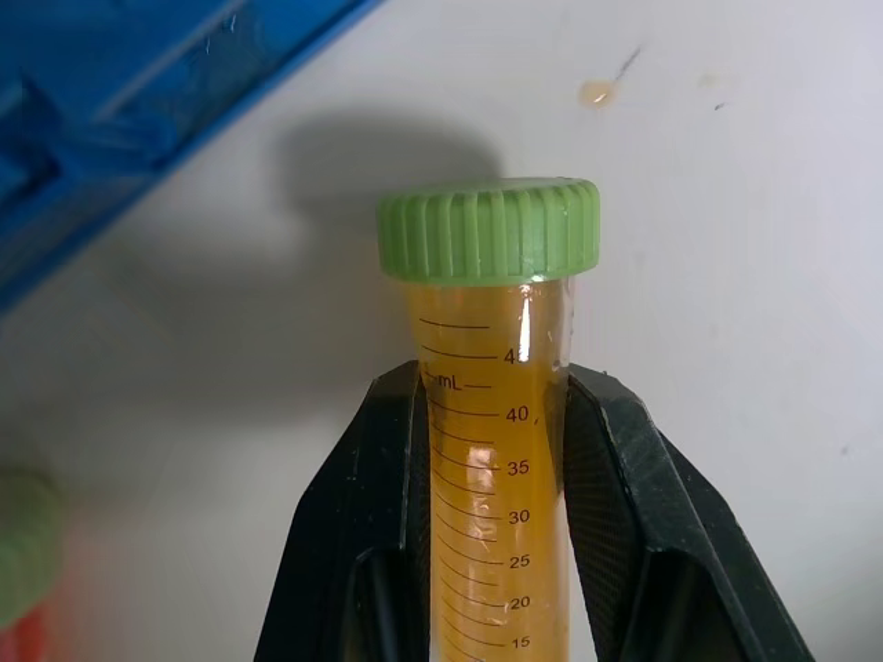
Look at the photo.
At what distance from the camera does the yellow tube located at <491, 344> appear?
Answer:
83mm.
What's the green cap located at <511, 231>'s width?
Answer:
14mm.
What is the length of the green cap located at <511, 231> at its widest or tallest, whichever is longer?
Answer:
33mm.
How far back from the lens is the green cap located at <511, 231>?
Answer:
76mm.
